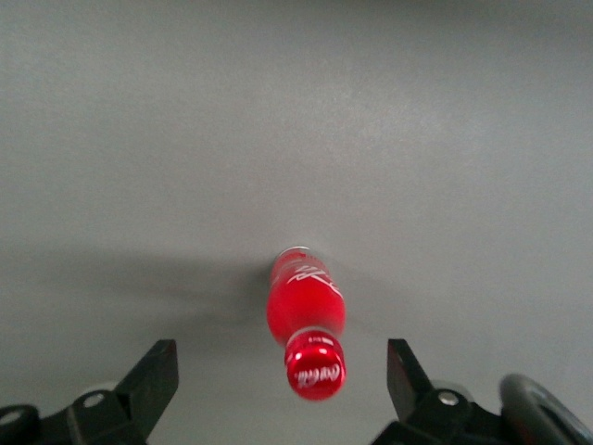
[request] Roughly how much farther back than the surface at (145, 417) is the surface at (289, 430)? No need to be exact. Tell me briefly.
[reply] It's 23 centimeters farther away.
[request] How far do you reckon the surface at (290, 22) is from the surface at (466, 14)? No need to be exact. Tell me briefly.
[reply] I get 15 centimeters.
[request] how far behind the surface at (83, 75), depth-wise, is the surface at (233, 410)? No need to be exact. Tell me briefly.
[reply] Just about 5 centimeters.
